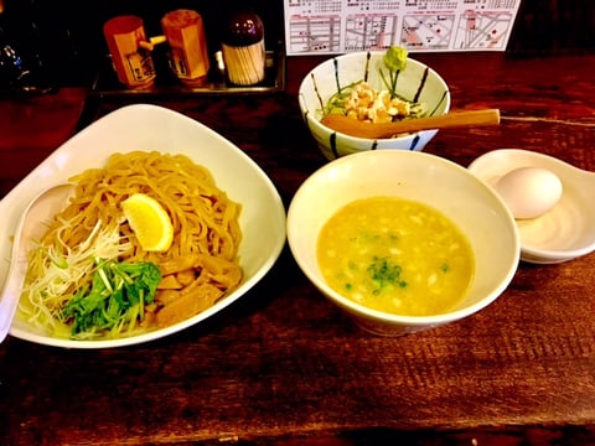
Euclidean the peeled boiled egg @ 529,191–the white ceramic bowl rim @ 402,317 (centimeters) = 18
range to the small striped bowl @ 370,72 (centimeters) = 74
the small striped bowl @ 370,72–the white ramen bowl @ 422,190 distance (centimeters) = 16
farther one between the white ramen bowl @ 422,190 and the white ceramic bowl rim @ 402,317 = white ramen bowl
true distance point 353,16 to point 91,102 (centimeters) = 28
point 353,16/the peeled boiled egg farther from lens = point 353,16
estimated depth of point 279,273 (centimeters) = 64
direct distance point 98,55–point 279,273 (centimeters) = 39
